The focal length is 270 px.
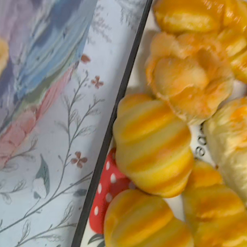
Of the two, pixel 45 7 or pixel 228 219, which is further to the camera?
pixel 228 219

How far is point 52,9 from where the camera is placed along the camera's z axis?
4.53 inches

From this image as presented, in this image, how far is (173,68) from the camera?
245 millimetres

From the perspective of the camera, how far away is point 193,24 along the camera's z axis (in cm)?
28.7

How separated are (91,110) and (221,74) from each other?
12.3cm

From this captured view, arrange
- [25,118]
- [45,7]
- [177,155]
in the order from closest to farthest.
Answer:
1. [45,7]
2. [25,118]
3. [177,155]

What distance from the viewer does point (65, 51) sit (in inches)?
6.69

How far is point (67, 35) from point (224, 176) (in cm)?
21.3

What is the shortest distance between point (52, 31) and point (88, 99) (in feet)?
0.451

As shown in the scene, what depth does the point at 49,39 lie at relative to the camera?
5.18 inches

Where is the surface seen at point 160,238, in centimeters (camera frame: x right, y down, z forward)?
(2.7, 8.1, 20.3)

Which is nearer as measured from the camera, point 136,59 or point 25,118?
point 25,118

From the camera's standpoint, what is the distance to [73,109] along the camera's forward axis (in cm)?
25.9

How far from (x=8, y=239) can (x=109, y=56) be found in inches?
7.31

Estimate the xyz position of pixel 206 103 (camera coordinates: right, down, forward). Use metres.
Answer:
(0.073, -0.017, 0.247)

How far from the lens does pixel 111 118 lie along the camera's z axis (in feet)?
0.881

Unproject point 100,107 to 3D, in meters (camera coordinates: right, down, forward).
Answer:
(-0.024, -0.014, 0.268)

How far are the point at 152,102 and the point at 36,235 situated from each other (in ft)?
0.463

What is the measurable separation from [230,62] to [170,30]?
0.072 m

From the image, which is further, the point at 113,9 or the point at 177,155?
the point at 113,9

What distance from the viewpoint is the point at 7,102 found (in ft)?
0.433

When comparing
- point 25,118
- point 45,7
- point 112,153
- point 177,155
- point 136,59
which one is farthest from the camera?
point 136,59

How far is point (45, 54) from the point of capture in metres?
0.139
